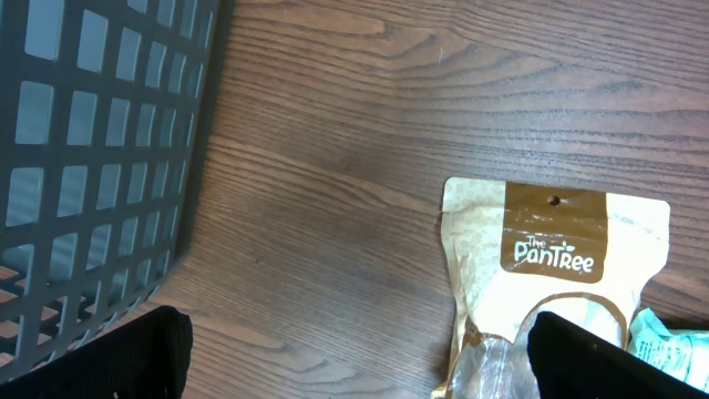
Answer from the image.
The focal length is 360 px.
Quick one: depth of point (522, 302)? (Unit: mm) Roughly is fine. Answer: 250 millimeters
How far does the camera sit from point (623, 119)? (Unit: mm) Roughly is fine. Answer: 252 millimeters
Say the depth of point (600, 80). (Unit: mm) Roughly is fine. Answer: 252 millimeters
